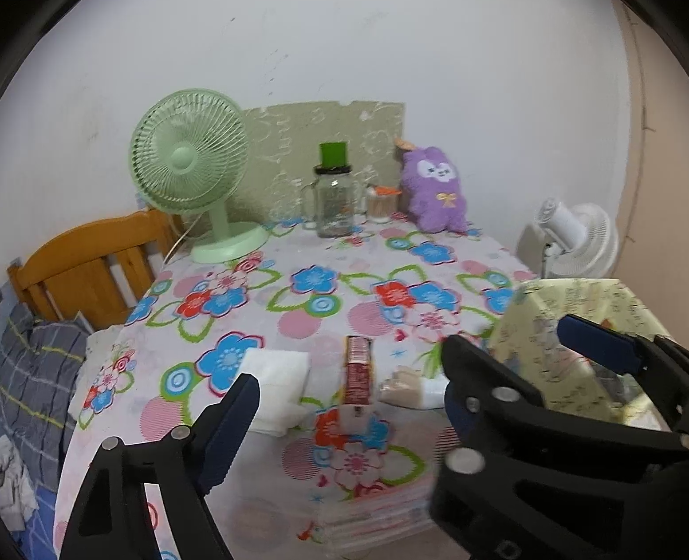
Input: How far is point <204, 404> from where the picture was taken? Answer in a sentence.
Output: From where the picture was taken, point <204, 404> is about 0.225 m away.
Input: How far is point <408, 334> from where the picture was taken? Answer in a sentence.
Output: From where the picture was taken, point <408, 334> is about 0.304 m away.
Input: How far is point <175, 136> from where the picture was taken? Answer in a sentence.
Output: From where the picture was taken, point <175, 136> is about 0.315 m away.
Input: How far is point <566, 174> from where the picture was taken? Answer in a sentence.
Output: From where the picture was taken, point <566, 174> is about 0.664 m away.
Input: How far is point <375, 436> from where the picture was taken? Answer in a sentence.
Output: From where the picture was taken, point <375, 436> is about 0.199 m away.
